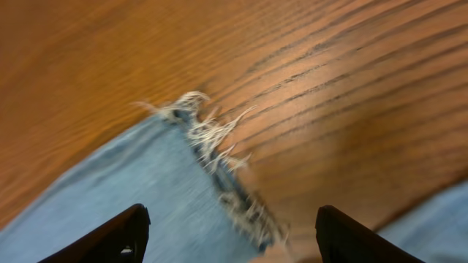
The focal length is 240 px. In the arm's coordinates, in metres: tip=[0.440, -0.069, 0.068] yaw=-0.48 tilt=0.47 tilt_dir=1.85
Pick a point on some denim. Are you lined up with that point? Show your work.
Denim: at (143, 170)
Going straight down, the gripper lands at: (267, 171)
Gap right in the picture ~ -0.107 m
Gap up in the picture ~ -0.011 m
Picture right, in the arm's axes = (cos(yaw), sin(yaw)) = (cos(-0.48), sin(-0.48)) = (0.887, -0.462)
Picture up, in the arm's axes = (-sin(yaw), cos(yaw)) = (0.462, 0.887)
Move = gap right * picture right + gap up * picture up = -0.107 * (0.887, -0.462) + (-0.011) * (0.462, 0.887) = (-0.100, 0.040) m
Goal = tip + move = (0.440, -0.069) + (-0.100, 0.040) = (0.340, -0.029) m
Distance to move = sqrt((-0.100)**2 + 0.040**2) = 0.108 m
Lined up (within 0.02 m)? 0.108 >= 0.02, so no
